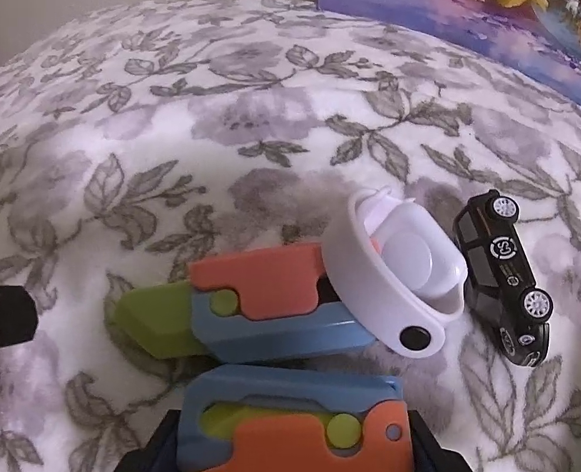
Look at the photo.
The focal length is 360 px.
Depth comparison of the orange-blue toy at pixel (293,446) and the point at (540,412): the farther is the point at (540,412).
Looking at the point at (417,426) and the point at (226,321), what sits nearer the lens is the point at (417,426).
Relative to the camera, the point at (9,442) sits at a depth of 0.101 m.
Subtracting the depth of the point at (324,423) from that of the point at (446,276) gives 0.026 m.
